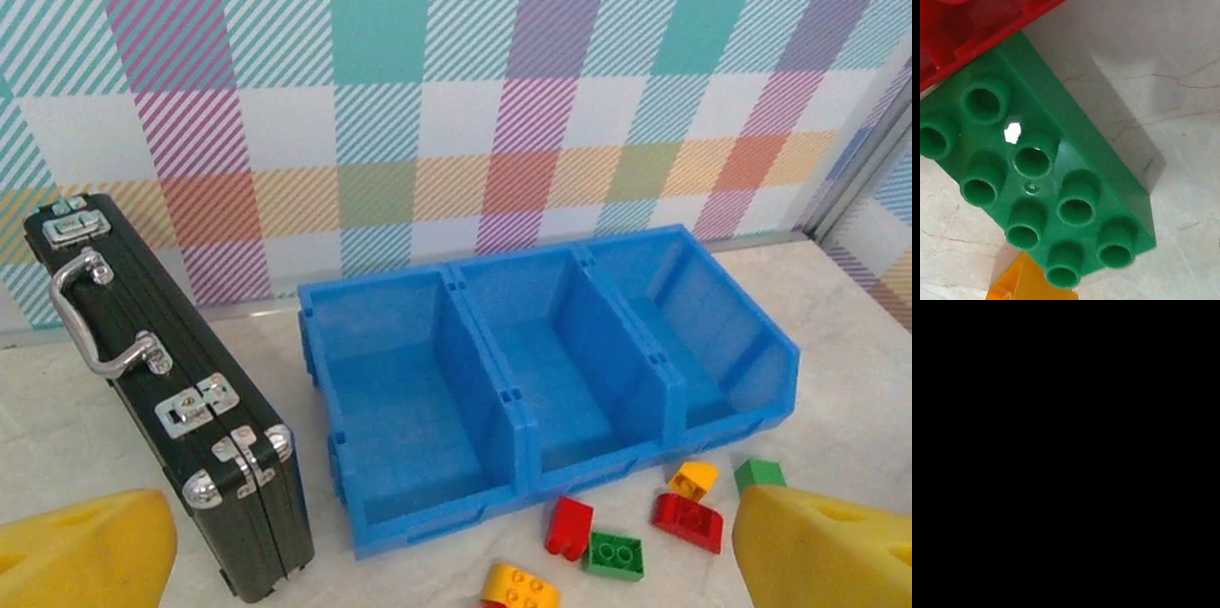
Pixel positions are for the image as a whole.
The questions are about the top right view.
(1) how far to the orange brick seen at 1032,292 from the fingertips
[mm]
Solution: 28
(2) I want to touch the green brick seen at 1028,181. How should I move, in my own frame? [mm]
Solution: left by 9; up by 19; back by 2
